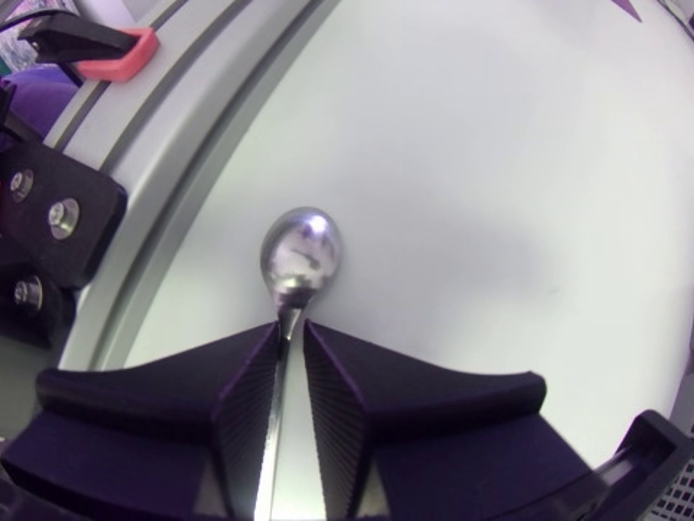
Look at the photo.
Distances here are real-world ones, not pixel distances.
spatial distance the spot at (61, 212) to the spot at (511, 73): 217 mm
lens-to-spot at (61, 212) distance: 73 mm
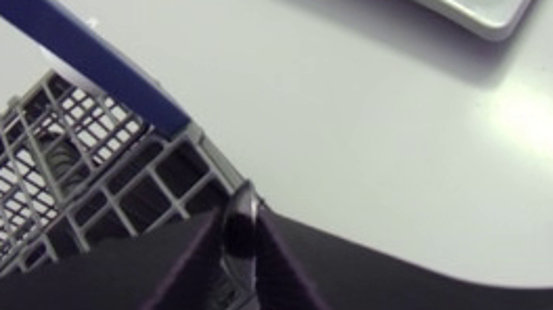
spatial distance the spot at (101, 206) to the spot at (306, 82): 175 mm
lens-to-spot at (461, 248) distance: 228 mm
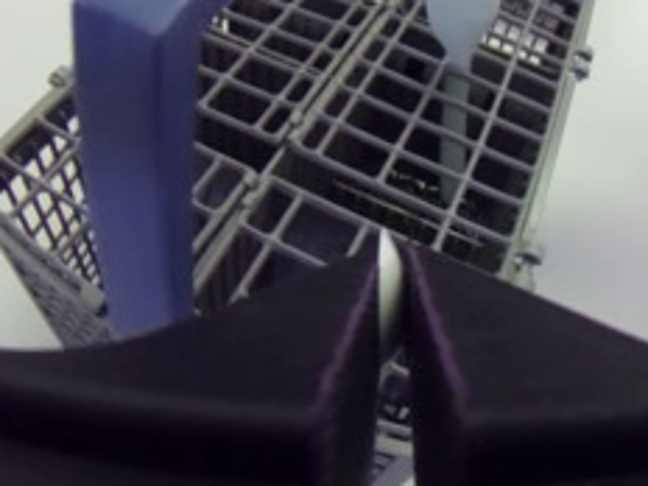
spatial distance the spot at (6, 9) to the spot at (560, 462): 436 mm
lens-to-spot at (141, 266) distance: 103 mm
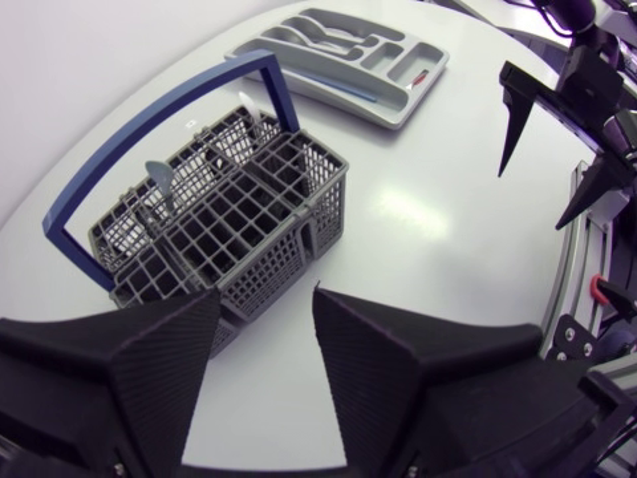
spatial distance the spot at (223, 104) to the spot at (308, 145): 310 mm
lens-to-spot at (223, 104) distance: 483 mm
